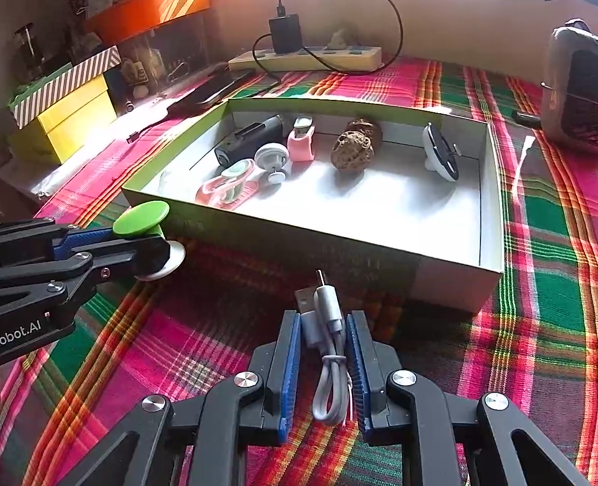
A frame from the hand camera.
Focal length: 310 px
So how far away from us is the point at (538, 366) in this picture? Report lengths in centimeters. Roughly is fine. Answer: Around 11cm.
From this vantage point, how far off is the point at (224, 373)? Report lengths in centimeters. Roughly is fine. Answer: Looks like 13cm.
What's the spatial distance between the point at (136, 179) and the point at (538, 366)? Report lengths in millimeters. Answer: Around 281mm.
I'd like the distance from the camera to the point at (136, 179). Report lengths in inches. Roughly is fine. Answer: Close to 8in.
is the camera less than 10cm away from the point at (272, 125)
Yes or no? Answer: no
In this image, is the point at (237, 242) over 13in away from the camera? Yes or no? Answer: no
